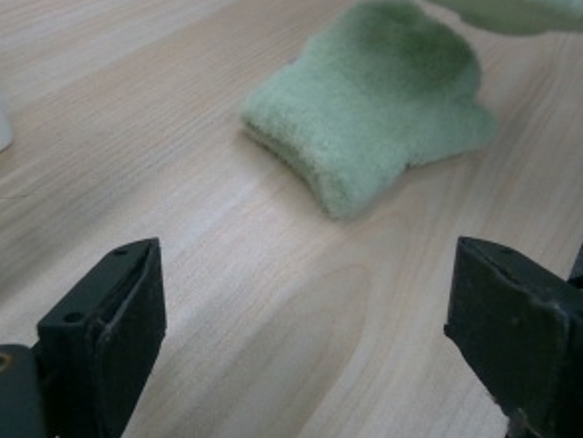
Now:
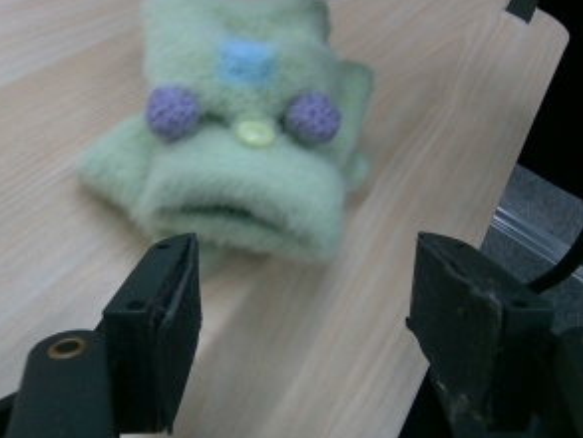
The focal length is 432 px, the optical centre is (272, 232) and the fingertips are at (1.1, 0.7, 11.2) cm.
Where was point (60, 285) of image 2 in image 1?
[230, 217]
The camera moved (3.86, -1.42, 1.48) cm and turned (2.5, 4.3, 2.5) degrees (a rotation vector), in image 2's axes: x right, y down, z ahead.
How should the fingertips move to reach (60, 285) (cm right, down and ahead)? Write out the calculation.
In image 1: (230, 217)
Lens distortion: small
Corrected for the turn = (230, 217) rotated by (-2.5, -4.3, -2.5) degrees = (197, 238)
Parallax in x = 197 − 60 = 137 px
Pixels from centre = 197 − 272 = -75 px
Depth = (focal length × move right − pixels from centre × move ahead) ÷ parallax = (432 × 3.86 − (-75) × 1.48) ÷ 137 = (1667.52 − (-111)) ÷ 137 = 1778.52 ÷ 137 = 13.0 cm
Right of the camera = (x − centre x) × depth ÷ focal length = (60 − 272) × 13.0 ÷ 432 = -6.4 cm
Down from the camera = (y − centre y) × depth ÷ focal length = (285 − 232) × 13.0 ÷ 432 = 1.6 cm
From the fingertips = (right, down, depth) − fingertips = (-6.4, 1.6, 13.0) − (1.1, 0.7, 11.2) = (-7.5, 0.9, 1.8) cm
Is that point where the fingertips would close? no
